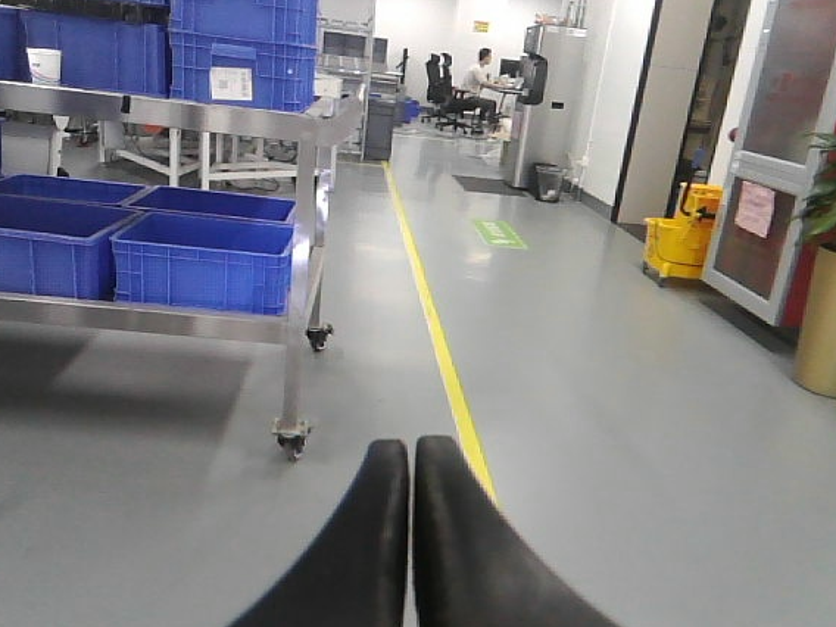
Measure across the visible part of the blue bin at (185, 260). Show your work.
Physical size ≈ 39.1 cm
Endpoints: (115, 254), (288, 269)
Apparent size = √((288 - 115)² + (269 - 254)²) = 174 px
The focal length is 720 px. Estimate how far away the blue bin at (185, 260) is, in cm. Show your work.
Distance = focal length × physical size / apparent size = 720 × 39.1 / 174 = 161.8 cm
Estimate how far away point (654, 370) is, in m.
2.74
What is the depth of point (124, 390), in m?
2.09
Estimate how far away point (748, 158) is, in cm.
330.1
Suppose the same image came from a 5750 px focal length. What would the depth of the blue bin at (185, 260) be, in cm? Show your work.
Distance = focal length × physical size / apparent size = 5750 × 39.1 / 174 = 1292.1 cm
